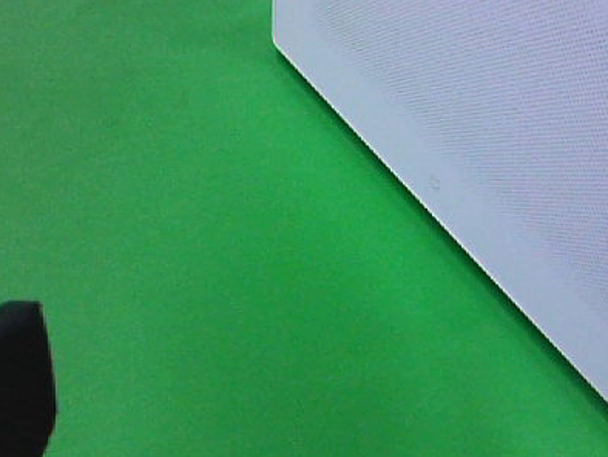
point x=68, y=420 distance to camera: 37.3 cm
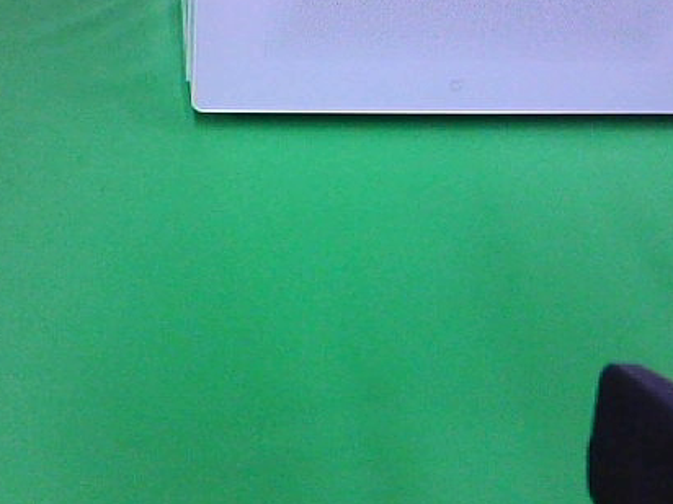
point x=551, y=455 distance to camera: 39.6 cm
